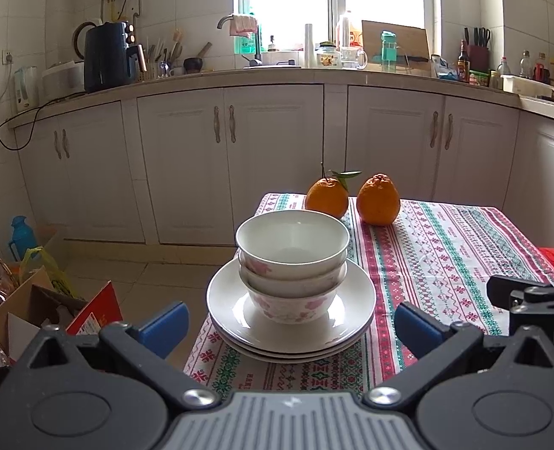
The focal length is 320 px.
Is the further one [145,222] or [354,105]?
[145,222]

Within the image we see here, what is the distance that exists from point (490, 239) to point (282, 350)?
48.2 centimetres

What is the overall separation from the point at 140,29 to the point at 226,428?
75.25 inches

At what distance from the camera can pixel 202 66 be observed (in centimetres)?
149.1

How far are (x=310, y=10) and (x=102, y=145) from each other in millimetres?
1252

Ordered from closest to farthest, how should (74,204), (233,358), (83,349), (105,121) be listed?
1. (83,349)
2. (233,358)
3. (105,121)
4. (74,204)

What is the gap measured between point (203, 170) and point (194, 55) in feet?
2.358

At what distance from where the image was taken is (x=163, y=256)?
1463 mm

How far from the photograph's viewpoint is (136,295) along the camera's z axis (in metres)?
1.270

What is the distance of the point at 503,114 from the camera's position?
39.07 inches

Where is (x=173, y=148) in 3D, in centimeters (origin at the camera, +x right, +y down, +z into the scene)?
(-42.3, -31.0, 122.0)

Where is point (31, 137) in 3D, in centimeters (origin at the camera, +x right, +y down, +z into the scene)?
(-124.4, -44.5, 119.2)

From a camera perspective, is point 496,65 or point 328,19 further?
point 328,19

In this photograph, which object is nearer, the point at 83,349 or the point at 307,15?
the point at 83,349

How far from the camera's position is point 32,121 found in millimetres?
1161

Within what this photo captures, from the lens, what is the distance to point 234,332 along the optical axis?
0.285m

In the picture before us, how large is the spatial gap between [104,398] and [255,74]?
1147 millimetres

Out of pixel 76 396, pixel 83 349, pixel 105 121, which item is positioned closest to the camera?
pixel 76 396

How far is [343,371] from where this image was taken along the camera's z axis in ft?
0.940

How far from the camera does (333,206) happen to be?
1.809 ft

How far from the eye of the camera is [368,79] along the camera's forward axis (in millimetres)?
1008

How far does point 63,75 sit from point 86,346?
64.62 inches

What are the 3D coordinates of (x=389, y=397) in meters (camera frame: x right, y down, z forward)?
(0.022, 0.035, 0.055)
